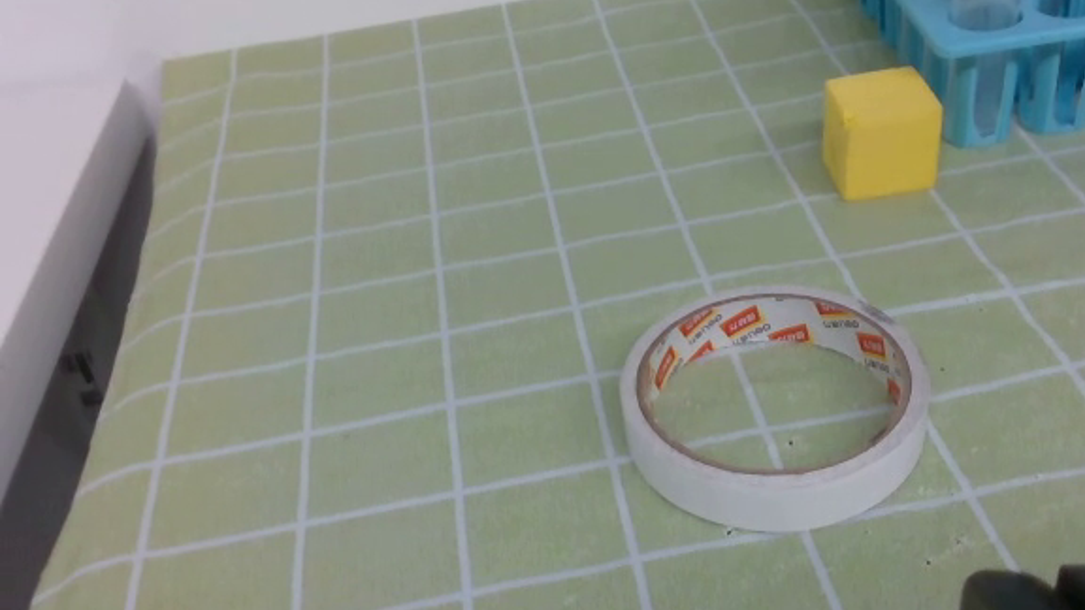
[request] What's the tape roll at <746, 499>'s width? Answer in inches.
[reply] 3.6
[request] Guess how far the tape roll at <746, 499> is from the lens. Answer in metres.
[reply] 0.330
